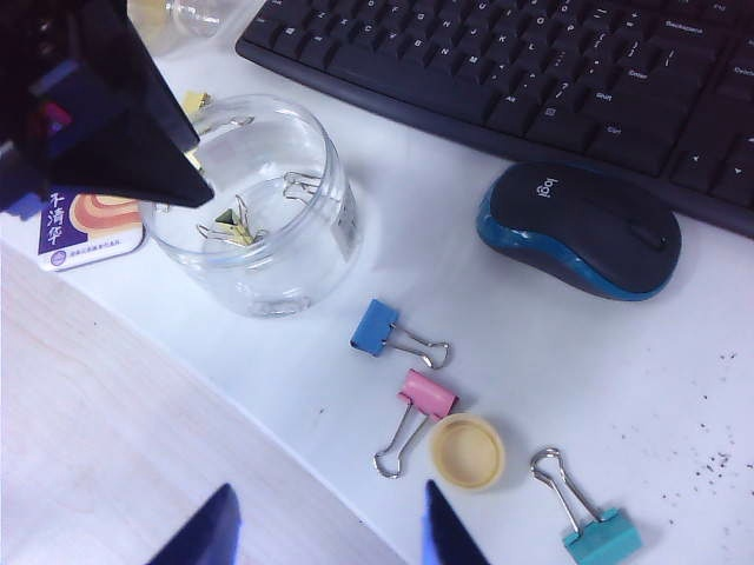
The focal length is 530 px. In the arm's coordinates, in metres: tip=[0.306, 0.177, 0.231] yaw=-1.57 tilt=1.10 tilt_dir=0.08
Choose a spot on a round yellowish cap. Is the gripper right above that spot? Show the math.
Round yellowish cap: pixel (467, 447)
Spot straight below the gripper: (421, 559)
Gap right in the image ~ 0.022 m
Gap up in the image ~ 0.045 m
Image right, in the arm's axes = (cos(yaw), sin(yaw)) = (cos(-1.57), sin(-1.57)) = (0.001, -1.000)
Image up, in the arm's axes = (-sin(yaw), cos(yaw)) = (1.000, 0.001)
Move = gap right * image right + gap up * image up = 0.022 * (0.001, -1.000) + 0.045 * (1.000, 0.001) = (0.045, -0.022) m
New position = tip + move = (0.306, 0.177) + (0.045, -0.022) = (0.351, 0.155) m
Distance to move = sqrt(0.045**2 + (-0.022)**2) = 0.050 m
Lined up (within 0.02 m)? 0.050 >= 0.02, so no
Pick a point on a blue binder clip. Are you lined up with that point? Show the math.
Blue binder clip: pixel (378, 323)
Spot straight below the gripper: (421, 559)
Gap right in the image ~ -0.018 m
Gap up in the image ~ 0.106 m
Image right, in the arm's axes = (cos(yaw), sin(yaw)) = (cos(-1.57), sin(-1.57)) = (0.001, -1.000)
Image up, in the arm's axes = (-sin(yaw), cos(yaw)) = (1.000, 0.001)
Move = gap right * image right + gap up * image up = -0.018 * (0.001, -1.000) + 0.106 * (1.000, 0.001) = (0.106, 0.018) m
New position = tip + move = (0.306, 0.177) + (0.106, 0.018) = (0.412, 0.195) m
Distance to move = sqrt(0.106**2 + 0.018**2) = 0.108 m
Lined up (within 0.02 m)? 0.108 >= 0.02, so no
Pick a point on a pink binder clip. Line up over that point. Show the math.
Pink binder clip: pixel (420, 393)
Spot straight below the gripper: (421, 559)
Gap right in the image ~ 0.002 m
Gap up in the image ~ 0.069 m
Image right, in the arm's axes = (cos(yaw), sin(yaw)) = (cos(-1.57), sin(-1.57)) = (0.001, -1.000)
Image up, in the arm's axes = (-sin(yaw), cos(yaw)) = (1.000, 0.001)
Move = gap right * image right + gap up * image up = 0.002 * (0.001, -1.000) + 0.069 * (1.000, 0.001) = (0.069, -0.002) m
New position = tip + move = (0.306, 0.177) + (0.069, -0.002) = (0.375, 0.175) m
Distance to move = sqrt(0.069**2 + (-0.002)**2) = 0.069 m
Lined up before the move (within 0.02 m)? 0.069 >= 0.02, so no
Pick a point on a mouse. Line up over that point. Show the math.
Mouse: pixel (580, 224)
Spot straight below the gripper: (421, 559)
Gap right in the image ~ 0.081 m
Gap up in the image ~ 0.136 m
Image right, in the arm's axes = (cos(yaw), sin(yaw)) = (cos(-1.57), sin(-1.57)) = (0.001, -1.000)
Image up, in the arm's axes = (-sin(yaw), cos(yaw)) = (1.000, 0.001)
Move = gap right * image right + gap up * image up = 0.081 * (0.001, -1.000) + 0.136 * (1.000, 0.001) = (0.136, -0.081) m
New position = tip + move = (0.306, 0.177) + (0.136, -0.081) = (0.442, 0.096) m
Distance to move = sqrt(0.136**2 + (-0.081)**2) = 0.158 m
Lined up before the move (within 0.02 m)? 0.158 >= 0.02, so no
